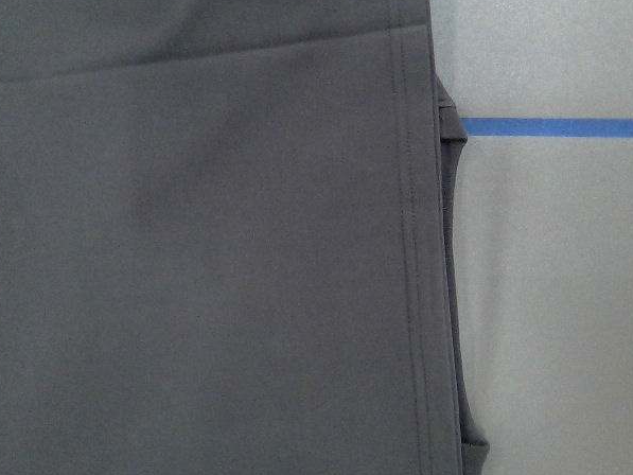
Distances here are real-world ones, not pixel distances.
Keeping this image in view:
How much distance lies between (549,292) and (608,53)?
13.3cm

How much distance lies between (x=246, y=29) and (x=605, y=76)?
8.00 inches

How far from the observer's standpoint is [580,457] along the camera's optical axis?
26.3cm

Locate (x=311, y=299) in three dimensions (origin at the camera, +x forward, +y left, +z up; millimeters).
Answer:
(284, 3, -36)

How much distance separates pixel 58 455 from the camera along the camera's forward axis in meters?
0.306

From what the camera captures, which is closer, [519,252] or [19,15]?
[519,252]

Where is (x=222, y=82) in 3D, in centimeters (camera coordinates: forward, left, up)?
(29.3, 5.6, 9.2)

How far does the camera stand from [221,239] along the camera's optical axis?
29.2 centimetres

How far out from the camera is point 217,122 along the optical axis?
0.960 ft

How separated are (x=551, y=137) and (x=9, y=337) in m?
0.347

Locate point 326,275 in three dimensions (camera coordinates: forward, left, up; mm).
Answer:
(283, -6, -22)

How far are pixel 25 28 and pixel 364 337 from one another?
28.4 centimetres

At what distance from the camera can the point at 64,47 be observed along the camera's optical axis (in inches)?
12.07

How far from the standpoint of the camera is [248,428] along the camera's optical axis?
28.8 cm

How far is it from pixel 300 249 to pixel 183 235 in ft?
0.234

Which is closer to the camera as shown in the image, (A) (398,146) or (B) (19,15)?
(A) (398,146)

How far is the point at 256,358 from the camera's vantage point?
0.288m

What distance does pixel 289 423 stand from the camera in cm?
28.5

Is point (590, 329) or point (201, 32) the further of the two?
point (201, 32)

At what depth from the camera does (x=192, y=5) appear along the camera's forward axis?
0.296 m

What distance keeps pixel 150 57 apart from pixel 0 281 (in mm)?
170
